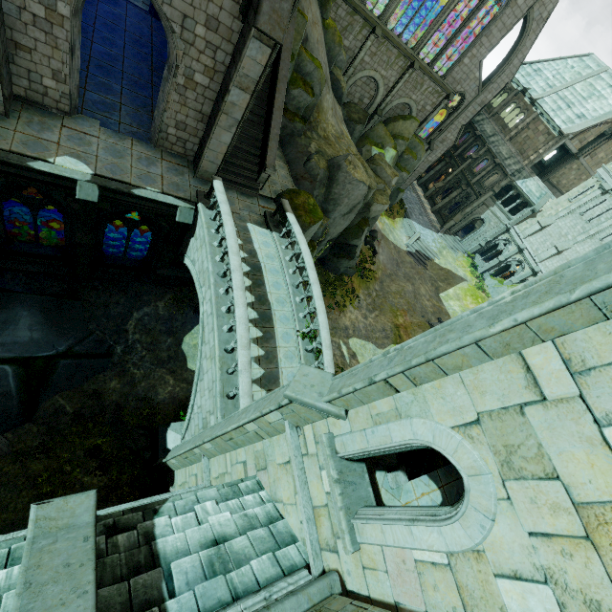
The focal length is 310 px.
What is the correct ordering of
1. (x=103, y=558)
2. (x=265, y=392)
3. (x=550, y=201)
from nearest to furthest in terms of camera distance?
1. (x=103, y=558)
2. (x=265, y=392)
3. (x=550, y=201)

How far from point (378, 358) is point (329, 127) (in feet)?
69.1

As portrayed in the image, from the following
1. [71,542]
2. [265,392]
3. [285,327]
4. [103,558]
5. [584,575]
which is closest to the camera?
[584,575]

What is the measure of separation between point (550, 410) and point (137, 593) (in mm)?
5274

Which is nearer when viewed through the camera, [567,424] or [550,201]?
[567,424]

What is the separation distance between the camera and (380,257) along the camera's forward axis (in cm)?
3030

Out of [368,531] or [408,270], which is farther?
[408,270]

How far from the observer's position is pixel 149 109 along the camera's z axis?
13570 mm

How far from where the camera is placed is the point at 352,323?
23891mm

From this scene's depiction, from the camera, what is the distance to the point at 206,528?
5047 millimetres

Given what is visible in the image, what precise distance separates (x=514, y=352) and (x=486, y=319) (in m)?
0.37

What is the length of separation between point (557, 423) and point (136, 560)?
5.51 meters

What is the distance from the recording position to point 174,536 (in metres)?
4.79

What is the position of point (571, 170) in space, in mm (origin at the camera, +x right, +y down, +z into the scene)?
(31923, -16278, 36812)

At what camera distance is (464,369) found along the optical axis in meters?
3.18

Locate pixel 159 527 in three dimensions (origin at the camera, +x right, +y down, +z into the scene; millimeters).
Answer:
(-2353, 3549, 4906)

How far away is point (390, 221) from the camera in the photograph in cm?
3481

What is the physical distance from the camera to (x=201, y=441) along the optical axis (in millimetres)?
8016

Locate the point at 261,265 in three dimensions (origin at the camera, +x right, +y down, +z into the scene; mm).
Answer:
(-1793, -1638, 12336)

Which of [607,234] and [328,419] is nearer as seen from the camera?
[328,419]

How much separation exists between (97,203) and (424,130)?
3401 cm

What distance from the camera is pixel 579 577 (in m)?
2.36

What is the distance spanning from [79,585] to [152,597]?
101 cm
